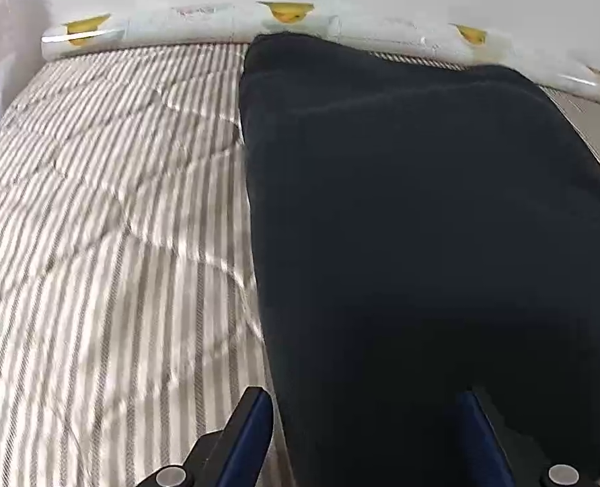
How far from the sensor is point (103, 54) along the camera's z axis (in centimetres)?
41.3

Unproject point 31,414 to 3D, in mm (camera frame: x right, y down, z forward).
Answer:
(-127, 71, 149)

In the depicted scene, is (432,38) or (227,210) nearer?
(227,210)

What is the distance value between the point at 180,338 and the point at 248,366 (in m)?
0.036

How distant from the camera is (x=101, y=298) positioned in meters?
0.196

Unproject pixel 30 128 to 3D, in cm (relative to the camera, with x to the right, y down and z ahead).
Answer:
(-24.5, -10.8, 30.5)

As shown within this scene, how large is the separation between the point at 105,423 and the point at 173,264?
3.61 inches

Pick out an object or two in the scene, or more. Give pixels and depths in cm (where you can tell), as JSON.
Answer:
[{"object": "bed", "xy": [70, 261], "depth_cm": 21.1}, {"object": "folded garment", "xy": [440, 241]}]

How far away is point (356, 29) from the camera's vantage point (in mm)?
448

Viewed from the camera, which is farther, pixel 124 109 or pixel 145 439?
pixel 124 109

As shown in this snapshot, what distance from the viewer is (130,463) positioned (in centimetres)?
14.2

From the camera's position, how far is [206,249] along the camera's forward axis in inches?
8.83

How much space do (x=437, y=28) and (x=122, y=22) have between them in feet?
1.273

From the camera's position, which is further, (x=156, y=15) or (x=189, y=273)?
(x=156, y=15)

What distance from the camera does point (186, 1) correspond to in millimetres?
438

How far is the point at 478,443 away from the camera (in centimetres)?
8.0

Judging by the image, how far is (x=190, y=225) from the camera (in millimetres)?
236
